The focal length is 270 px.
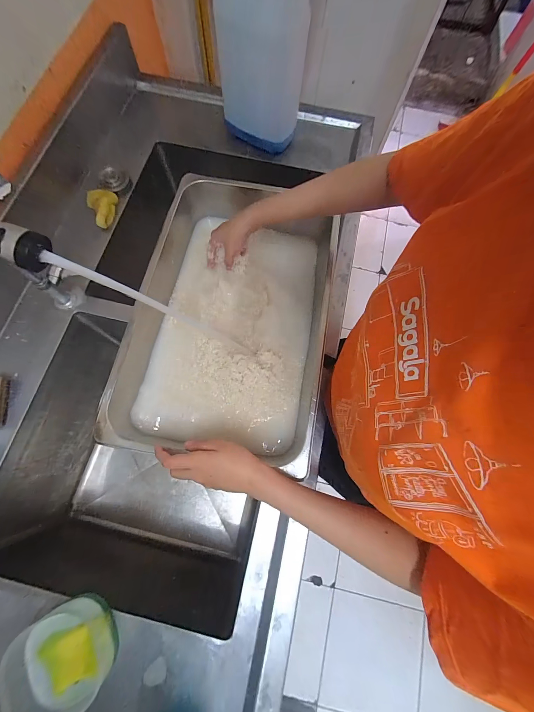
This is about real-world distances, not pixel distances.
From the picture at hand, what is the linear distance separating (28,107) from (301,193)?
0.629 metres

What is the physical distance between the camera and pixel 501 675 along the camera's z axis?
8.03 inches

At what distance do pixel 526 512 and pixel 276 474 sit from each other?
24.6 cm

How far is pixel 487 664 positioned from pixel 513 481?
0.539 feet

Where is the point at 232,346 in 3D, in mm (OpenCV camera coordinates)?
(-66, -18, 518)

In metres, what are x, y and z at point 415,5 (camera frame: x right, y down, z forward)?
(0.470, -1.111, 0.869)

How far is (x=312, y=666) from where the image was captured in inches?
42.25

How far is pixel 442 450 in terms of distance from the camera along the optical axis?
0.681 feet

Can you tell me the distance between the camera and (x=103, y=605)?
0.455 m

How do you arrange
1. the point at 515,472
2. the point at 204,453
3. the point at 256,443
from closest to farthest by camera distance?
the point at 515,472 < the point at 204,453 < the point at 256,443

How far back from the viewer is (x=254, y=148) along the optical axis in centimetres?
73.5

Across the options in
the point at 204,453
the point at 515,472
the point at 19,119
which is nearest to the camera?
the point at 515,472

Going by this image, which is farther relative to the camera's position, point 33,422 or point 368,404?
point 33,422

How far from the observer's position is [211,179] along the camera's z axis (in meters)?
0.544

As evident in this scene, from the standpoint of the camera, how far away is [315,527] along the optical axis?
1.121 ft

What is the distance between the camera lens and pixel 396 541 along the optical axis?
31.6cm

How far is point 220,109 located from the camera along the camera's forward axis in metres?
0.806

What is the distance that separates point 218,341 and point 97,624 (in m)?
0.490

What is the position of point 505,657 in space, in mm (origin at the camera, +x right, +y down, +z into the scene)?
(176, 223, 202)

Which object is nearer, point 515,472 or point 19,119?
point 515,472

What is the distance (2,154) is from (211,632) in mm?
961

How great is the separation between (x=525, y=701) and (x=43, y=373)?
0.800 metres
